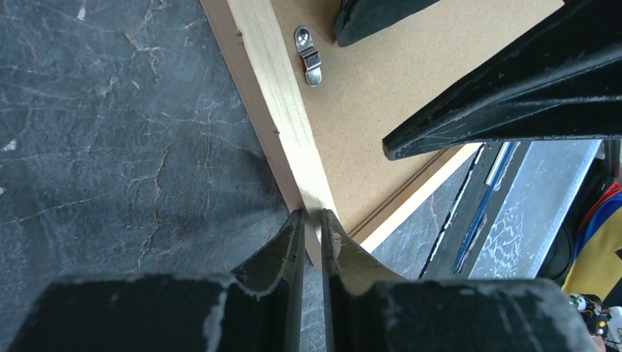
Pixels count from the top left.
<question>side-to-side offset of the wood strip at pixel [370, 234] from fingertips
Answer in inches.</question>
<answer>right by 1.3</answer>
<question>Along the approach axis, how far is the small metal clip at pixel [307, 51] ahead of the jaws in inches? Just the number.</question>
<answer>1.5</answer>
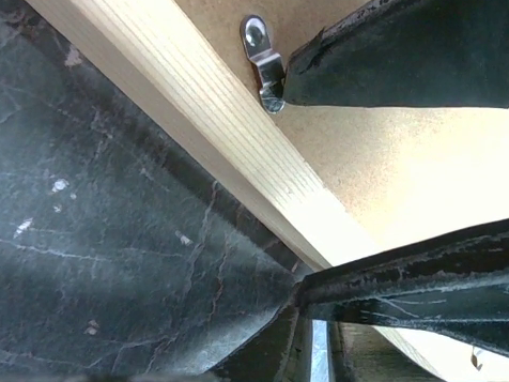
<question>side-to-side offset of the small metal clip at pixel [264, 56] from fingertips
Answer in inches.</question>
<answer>left by 0.5</answer>
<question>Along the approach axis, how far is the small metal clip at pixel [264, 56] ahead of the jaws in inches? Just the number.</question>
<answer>0.9</answer>
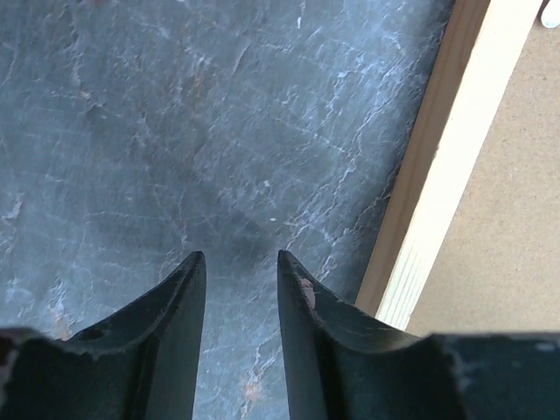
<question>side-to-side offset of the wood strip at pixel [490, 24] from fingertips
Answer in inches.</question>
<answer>right by 2.8</answer>
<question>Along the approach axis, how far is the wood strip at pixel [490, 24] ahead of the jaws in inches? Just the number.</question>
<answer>1.1</answer>
